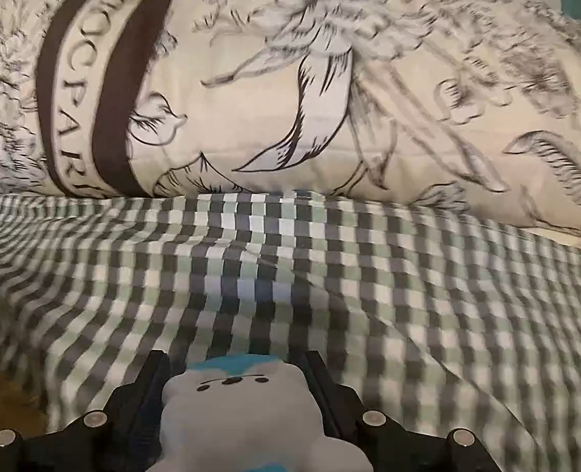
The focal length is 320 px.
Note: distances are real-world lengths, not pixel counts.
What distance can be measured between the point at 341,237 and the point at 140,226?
130 millimetres

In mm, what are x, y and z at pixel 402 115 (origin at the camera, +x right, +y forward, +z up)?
(70, 176, 73)

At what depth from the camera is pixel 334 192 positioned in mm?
198

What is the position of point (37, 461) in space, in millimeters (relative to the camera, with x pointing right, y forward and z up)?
(-60, 44, -54)

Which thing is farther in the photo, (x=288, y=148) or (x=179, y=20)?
(x=179, y=20)

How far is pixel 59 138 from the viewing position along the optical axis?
203 millimetres

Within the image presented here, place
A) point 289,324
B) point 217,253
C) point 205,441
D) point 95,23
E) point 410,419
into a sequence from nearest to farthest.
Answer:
point 205,441, point 410,419, point 289,324, point 217,253, point 95,23

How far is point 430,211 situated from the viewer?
0.195 meters

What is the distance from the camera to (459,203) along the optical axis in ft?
0.626

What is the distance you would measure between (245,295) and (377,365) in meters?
0.072

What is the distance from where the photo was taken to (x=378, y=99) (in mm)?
177

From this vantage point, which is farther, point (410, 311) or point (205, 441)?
point (410, 311)

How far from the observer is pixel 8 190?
0.249m

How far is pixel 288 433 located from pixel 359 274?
0.360ft

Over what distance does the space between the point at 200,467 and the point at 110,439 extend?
26mm

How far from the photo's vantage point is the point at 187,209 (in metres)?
0.202

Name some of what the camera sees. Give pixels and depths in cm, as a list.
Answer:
- small white plush toy (240, 441): 6.4 cm
- checked bedspread (401, 312): 15.2 cm

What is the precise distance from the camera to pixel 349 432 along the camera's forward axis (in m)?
0.071
